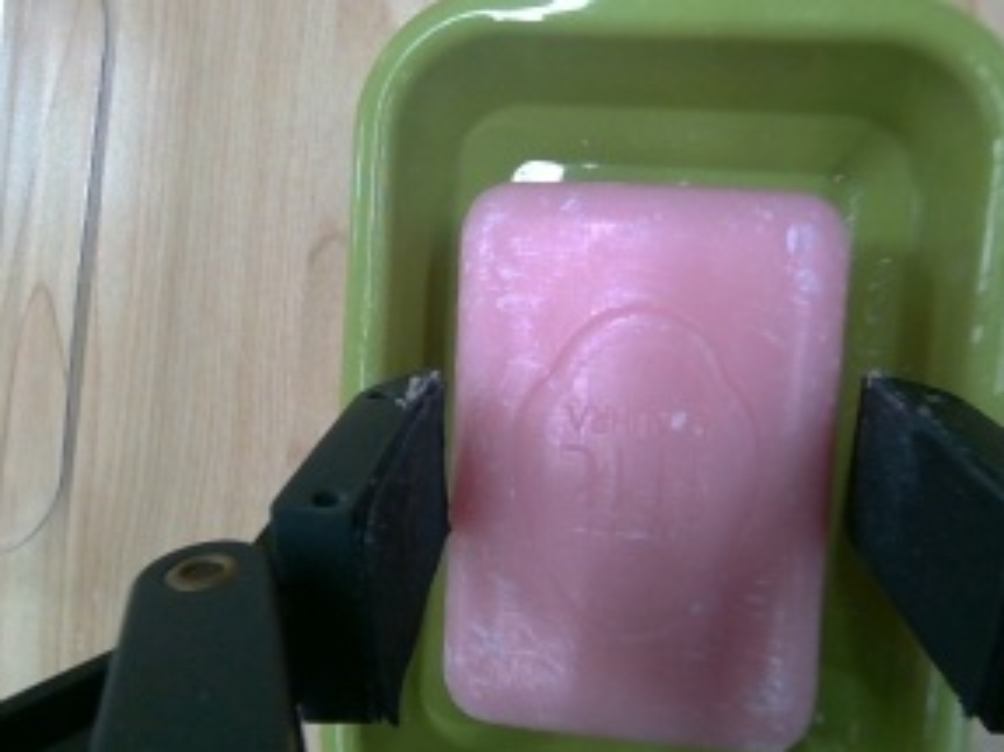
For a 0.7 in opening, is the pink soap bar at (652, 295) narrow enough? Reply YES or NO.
NO
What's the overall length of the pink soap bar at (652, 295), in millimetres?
60 mm
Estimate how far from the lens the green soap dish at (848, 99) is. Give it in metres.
0.107 m
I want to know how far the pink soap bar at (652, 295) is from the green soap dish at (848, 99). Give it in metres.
0.051 m
